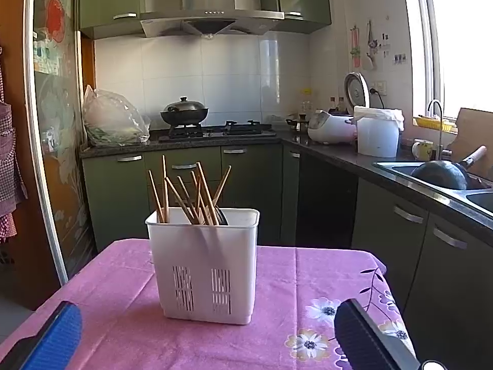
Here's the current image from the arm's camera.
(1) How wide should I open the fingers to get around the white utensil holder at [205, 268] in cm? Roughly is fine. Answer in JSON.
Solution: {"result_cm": 14}
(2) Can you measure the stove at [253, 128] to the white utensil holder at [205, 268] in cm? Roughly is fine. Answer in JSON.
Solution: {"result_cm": 185}
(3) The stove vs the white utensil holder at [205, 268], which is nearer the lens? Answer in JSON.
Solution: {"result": "white utensil holder"}
